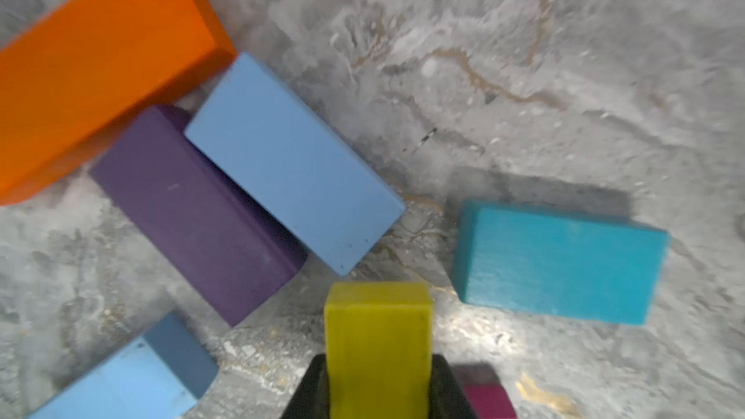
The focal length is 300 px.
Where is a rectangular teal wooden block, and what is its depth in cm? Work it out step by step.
Location: (538, 259)
Opposite edges: (551, 314), (565, 211)
Size in pixels = √((565 - 551)² + (314 - 211)²) = 104 px
Actual size ≈ 3.0 cm
Distance = focal length × actual size / size in pixels = 300 × 3.0 / 104 = 8.7 cm
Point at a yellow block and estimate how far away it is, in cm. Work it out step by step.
Location: (376, 314)
Opposite edges: (329, 383), (429, 383)
Size in pixels = 429 - 329 = 100 px
Actual size ≈ 2.7 cm
Distance = focal length × actual size / size in pixels = 300 × 2.7 / 100 = 8.1 cm
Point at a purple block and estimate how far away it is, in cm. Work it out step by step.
Location: (221, 238)
Opposite edges: (157, 247), (232, 182)
Size in pixels = √((232 - 157)² + (247 - 182)²) = 99 px
Actual size ≈ 2.9 cm
Distance = focal length × actual size / size in pixels = 300 × 2.9 / 99 = 8.8 cm
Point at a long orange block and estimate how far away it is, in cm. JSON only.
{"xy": [135, 42], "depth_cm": 7.8}
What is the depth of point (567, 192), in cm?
10.0
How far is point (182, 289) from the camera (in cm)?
10.7
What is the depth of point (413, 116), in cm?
9.6
